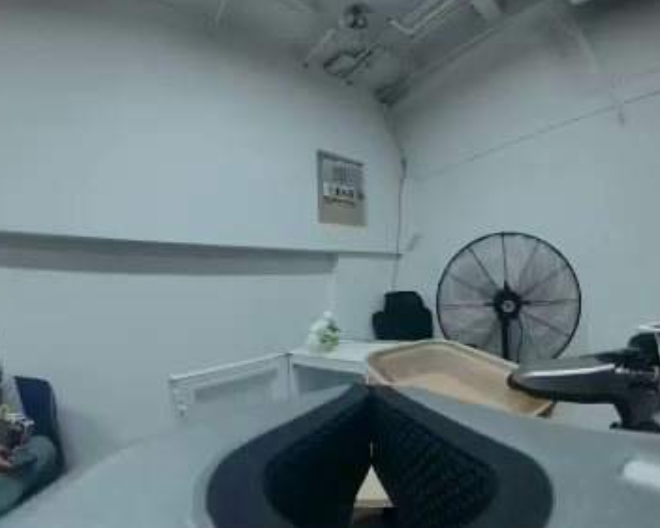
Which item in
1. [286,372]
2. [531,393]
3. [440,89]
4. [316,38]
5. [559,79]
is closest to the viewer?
[531,393]

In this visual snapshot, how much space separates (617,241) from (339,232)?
1834 mm

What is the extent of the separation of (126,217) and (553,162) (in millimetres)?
2542

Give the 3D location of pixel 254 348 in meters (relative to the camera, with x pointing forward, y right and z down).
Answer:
(1.756, -0.477, 0.532)

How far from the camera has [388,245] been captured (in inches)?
91.77

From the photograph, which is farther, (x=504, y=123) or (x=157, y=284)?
(x=504, y=123)

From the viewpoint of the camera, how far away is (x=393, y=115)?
254.5 centimetres

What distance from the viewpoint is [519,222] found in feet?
5.498

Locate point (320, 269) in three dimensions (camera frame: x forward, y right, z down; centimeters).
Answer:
(208.0, -7.0, 4.2)

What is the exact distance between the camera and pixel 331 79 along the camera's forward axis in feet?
7.005

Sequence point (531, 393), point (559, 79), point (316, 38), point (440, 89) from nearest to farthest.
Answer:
1. point (531, 393)
2. point (559, 79)
3. point (316, 38)
4. point (440, 89)

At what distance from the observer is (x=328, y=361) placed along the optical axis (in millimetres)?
788

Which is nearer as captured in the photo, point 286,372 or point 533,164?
point 286,372

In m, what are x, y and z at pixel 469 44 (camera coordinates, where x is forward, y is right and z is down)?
(1.736, 1.071, -1.771)

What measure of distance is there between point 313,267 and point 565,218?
5.737 ft

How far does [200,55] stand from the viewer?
1.522 meters

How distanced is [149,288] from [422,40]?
9.081 ft

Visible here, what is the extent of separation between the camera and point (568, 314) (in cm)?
116.5

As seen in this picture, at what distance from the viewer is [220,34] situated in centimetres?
159.7

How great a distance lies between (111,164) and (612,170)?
2.819 metres

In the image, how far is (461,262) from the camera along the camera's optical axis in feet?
4.820

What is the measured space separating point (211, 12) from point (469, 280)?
95.35 inches

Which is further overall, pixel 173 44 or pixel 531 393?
pixel 173 44
